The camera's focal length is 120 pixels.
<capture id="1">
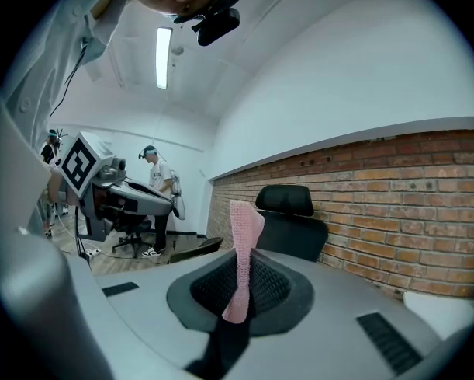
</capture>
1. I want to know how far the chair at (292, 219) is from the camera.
roughly 70.8 cm
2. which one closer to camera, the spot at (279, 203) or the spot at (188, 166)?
the spot at (279, 203)
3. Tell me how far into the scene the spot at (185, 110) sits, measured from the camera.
roughly 274.6 cm
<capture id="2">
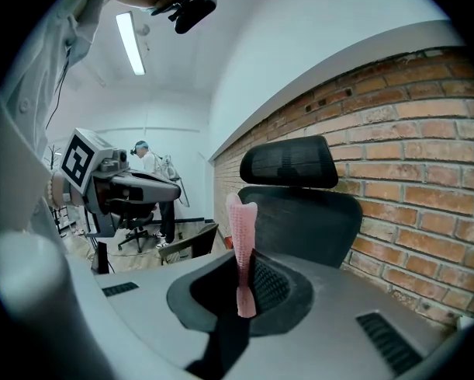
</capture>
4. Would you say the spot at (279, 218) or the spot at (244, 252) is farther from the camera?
the spot at (279, 218)
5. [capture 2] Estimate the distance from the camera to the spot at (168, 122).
roughly 235.0 cm
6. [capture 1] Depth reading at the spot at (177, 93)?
roughly 226.0 cm
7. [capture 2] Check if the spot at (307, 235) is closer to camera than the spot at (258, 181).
yes
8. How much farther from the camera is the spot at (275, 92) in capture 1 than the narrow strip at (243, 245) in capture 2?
89.1 cm
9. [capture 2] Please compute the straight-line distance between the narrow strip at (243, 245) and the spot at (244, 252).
roughly 0.7 cm
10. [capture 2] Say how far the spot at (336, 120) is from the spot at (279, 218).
roughly 46.4 cm
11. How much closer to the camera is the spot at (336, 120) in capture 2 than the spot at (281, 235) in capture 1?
37.1 cm
